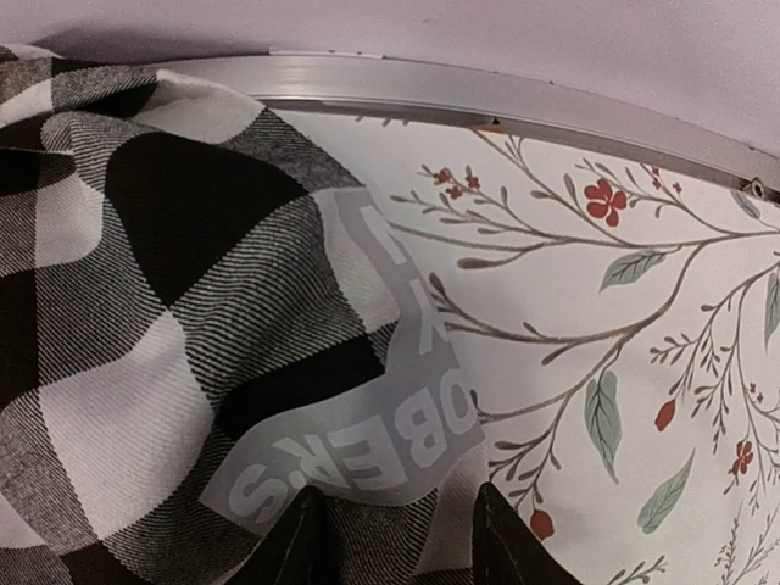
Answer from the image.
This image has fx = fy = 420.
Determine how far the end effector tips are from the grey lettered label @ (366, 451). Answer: Close to 1.8 centimeters.
